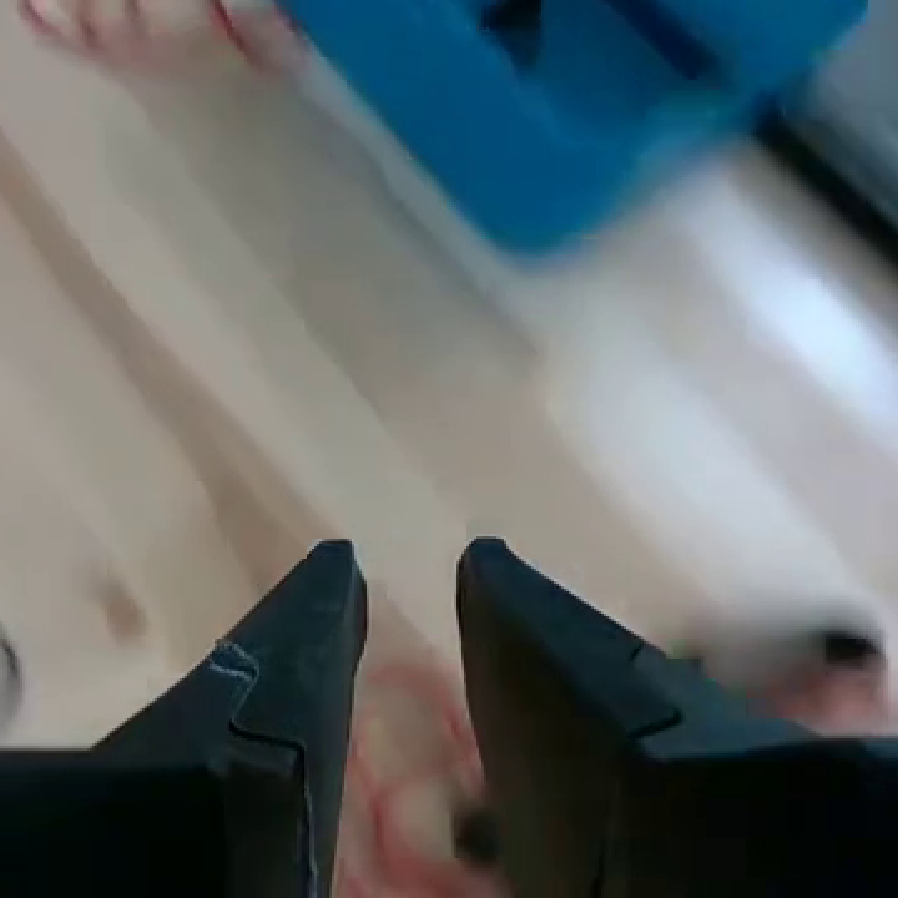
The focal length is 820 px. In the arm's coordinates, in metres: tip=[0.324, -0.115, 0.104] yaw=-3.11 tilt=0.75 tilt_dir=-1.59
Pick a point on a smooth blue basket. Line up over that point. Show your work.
Smooth blue basket: at (654, 61)
Spot straight below the gripper: (360, 677)
Gap right in the image: about 0.113 m
Gap up in the image: about 0.227 m
Image right, in the arm's axes = (cos(yaw), sin(yaw)) = (cos(-3.11), sin(-3.11)) = (-1.000, -0.032)
Image up, in the arm's axes = (-sin(yaw), cos(yaw)) = (0.032, -1.000)
Move = gap right * image right + gap up * image up = 0.113 * (-1.000, -0.032) + 0.227 * (0.032, -1.000) = (-0.106, -0.231) m
Target = tip + move = (0.324, -0.115) + (-0.106, -0.231) = (0.218, -0.346) m
Distance to move = sqrt((-0.106)^2 + (-0.231)^2) = 0.254 m
Lined up before the move (within 0.02 m)? 0.254 >= 0.02, so no
